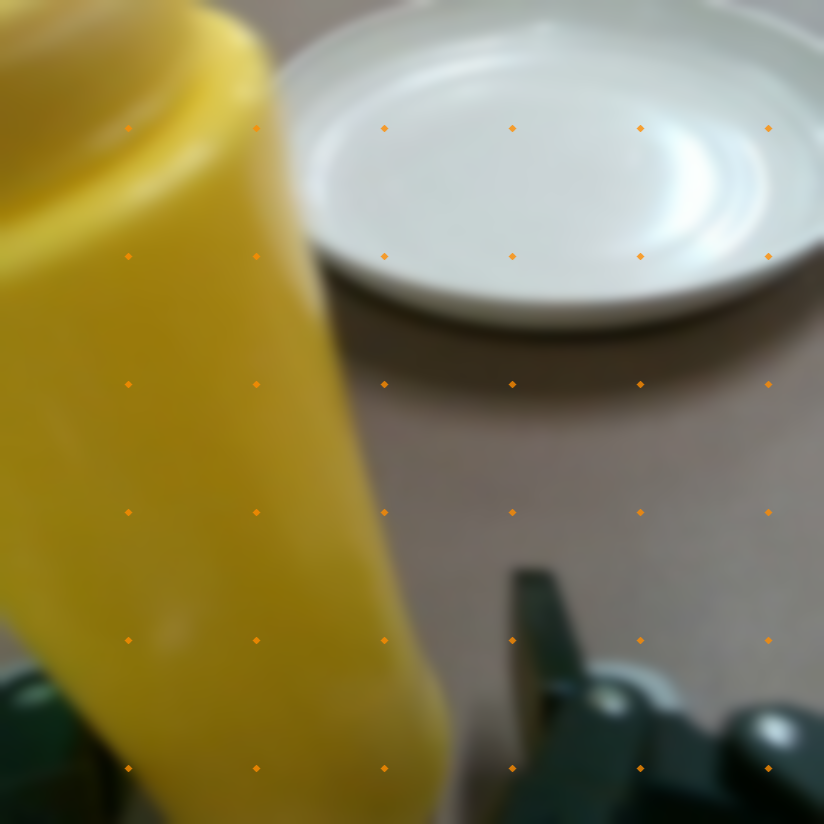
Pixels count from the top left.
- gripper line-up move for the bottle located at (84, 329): 1.5 centimeters left / 6.7 centimeters up.
